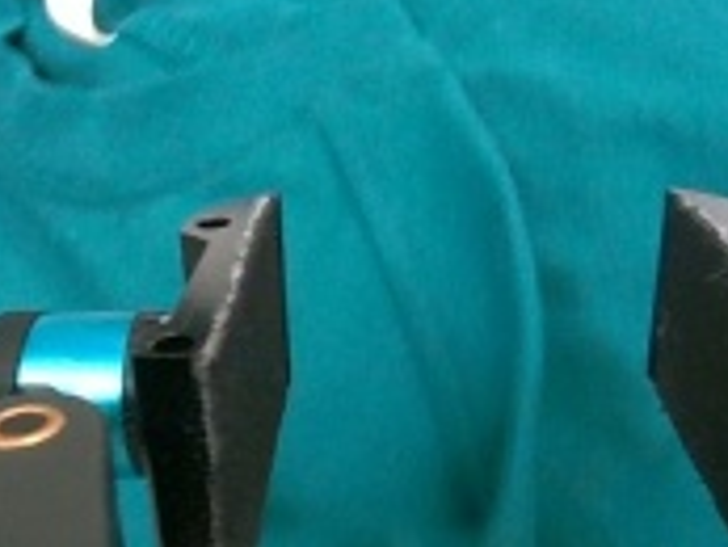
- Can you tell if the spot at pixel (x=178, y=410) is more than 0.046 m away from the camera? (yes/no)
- Yes
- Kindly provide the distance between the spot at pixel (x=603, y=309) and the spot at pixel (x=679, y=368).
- Roughly 7.2 cm.
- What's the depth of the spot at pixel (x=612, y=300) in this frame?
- It's 17.6 cm away.
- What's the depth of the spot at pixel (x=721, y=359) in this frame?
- It's 9.3 cm away.
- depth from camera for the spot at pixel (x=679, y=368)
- 10.4 cm.
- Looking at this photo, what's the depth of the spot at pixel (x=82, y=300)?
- Roughly 22.2 cm from the viewpoint.
